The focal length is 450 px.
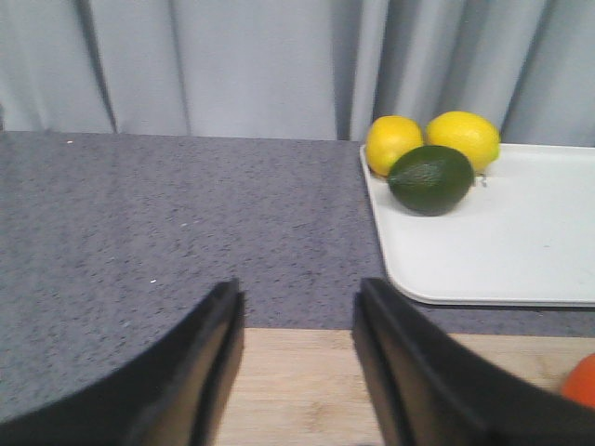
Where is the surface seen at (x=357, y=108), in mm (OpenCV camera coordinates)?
(75, -119, 578)

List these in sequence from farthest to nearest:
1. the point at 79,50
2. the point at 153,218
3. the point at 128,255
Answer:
the point at 79,50
the point at 153,218
the point at 128,255

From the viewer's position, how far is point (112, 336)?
33.1cm

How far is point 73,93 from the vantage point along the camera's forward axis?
54.7 cm

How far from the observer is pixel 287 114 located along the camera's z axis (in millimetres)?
580

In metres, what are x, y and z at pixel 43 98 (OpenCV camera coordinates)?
(-0.305, -0.124, 0.550)

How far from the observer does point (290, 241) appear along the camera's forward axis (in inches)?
16.86

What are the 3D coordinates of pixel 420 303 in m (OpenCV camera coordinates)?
(0.099, 0.082, 0.370)

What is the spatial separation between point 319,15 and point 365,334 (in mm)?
466

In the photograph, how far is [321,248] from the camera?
0.421 m

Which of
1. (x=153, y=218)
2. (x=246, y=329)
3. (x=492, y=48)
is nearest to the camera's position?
(x=246, y=329)

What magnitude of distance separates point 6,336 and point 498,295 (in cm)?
37.4

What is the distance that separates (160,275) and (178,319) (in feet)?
0.170

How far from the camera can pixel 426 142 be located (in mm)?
538

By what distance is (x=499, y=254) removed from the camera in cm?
42.2

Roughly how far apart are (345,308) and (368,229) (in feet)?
0.347

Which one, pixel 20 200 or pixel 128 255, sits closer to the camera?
pixel 128 255

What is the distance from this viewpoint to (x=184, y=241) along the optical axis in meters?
0.421

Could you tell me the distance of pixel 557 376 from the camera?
30.2 centimetres

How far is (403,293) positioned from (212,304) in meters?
0.292

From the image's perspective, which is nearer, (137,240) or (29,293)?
(29,293)

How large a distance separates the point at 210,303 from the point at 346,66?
0.497 meters
